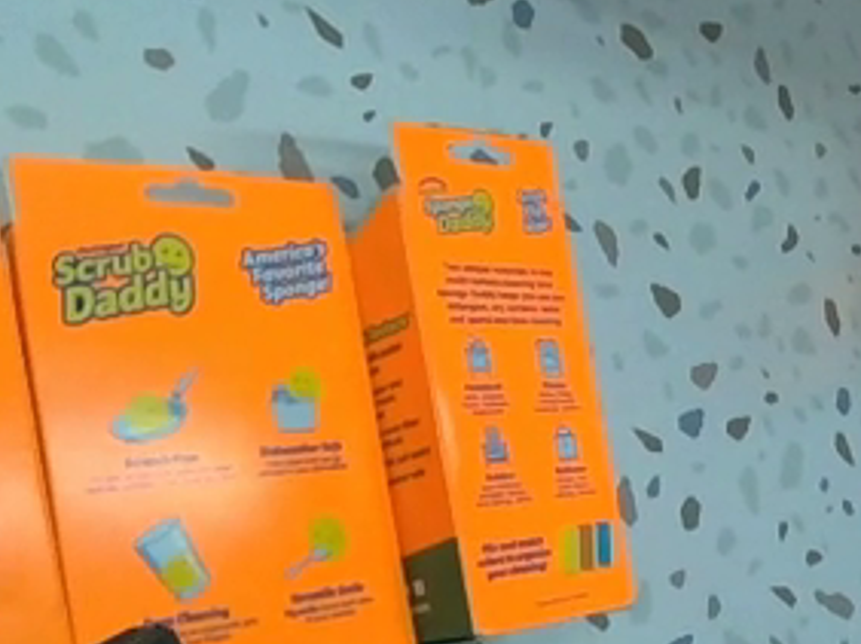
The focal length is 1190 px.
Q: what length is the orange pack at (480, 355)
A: Around 6.3 in long.
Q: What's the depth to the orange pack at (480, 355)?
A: The orange pack at (480, 355) sits about 14.7 in away.
